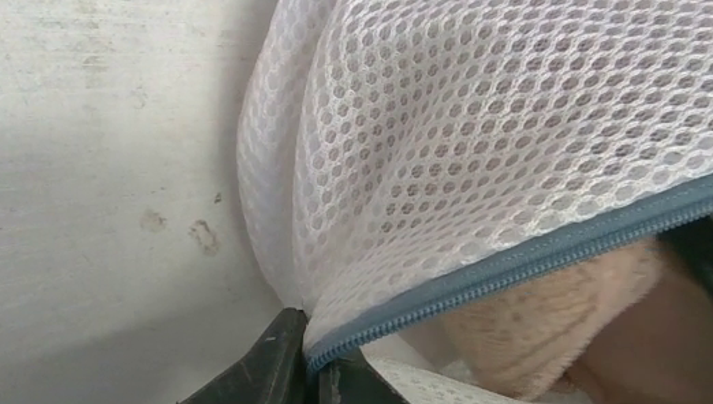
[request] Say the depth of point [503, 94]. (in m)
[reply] 0.116
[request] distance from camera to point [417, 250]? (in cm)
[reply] 10.7
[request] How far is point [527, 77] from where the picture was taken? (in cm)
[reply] 11.6
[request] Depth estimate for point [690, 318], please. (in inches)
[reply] 5.9
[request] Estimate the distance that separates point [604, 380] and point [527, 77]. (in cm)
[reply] 9.4
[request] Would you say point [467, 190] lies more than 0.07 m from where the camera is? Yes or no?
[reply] Yes.
